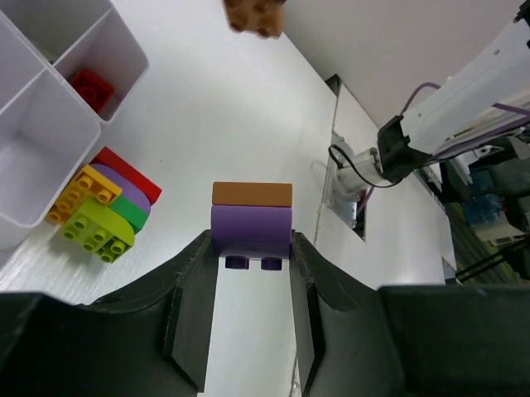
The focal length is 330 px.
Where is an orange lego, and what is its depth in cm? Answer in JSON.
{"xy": [252, 194], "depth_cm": 12.8}
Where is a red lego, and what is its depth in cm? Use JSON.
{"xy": [92, 88], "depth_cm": 30.1}
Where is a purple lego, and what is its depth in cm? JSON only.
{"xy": [250, 231], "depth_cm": 12.8}
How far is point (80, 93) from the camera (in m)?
0.29
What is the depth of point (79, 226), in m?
0.24
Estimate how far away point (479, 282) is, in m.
3.31
